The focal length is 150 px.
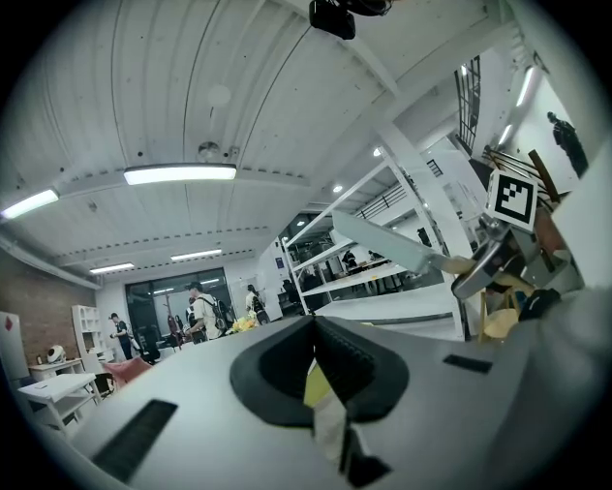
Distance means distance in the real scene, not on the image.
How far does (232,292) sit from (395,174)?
5.196m

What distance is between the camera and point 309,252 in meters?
2.222

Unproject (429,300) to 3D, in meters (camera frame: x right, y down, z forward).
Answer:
(1.151, 0.523, 1.070)

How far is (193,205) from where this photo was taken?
2.096m

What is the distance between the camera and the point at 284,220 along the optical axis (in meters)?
3.563

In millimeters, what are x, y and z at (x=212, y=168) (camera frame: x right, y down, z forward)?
(-967, -786, 1269)

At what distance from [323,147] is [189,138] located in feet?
5.857

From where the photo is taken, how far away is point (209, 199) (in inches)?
84.86

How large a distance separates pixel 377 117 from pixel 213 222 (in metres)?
3.341

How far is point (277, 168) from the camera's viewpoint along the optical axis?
6.940 ft

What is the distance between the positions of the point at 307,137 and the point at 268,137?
1.719ft

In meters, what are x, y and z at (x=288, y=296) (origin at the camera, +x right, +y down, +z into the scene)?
(-0.665, 1.918, 5.209)

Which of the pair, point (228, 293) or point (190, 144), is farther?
point (228, 293)

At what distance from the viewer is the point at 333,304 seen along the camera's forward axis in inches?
92.26

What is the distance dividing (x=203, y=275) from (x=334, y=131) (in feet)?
17.923

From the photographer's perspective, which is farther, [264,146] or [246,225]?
[246,225]

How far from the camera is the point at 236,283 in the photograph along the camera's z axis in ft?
15.297

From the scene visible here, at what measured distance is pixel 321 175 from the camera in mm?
2339

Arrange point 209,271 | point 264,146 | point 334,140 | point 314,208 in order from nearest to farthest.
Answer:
point 264,146
point 334,140
point 209,271
point 314,208

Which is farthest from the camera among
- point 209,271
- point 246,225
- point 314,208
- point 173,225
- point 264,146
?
point 314,208

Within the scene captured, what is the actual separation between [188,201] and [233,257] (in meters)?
3.163

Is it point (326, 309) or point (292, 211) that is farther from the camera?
point (292, 211)

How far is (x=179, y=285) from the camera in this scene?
12.821 feet
